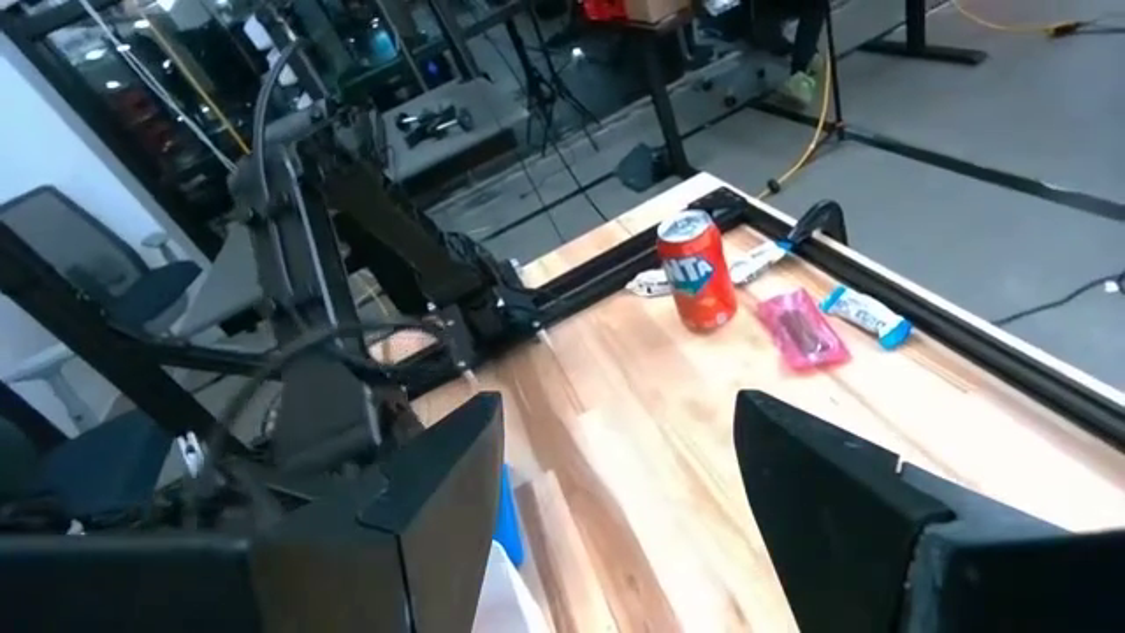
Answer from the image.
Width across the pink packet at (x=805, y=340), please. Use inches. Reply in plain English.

Somewhere near 2.1 in.

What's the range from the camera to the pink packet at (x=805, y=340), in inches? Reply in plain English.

22.0 in, roughly.

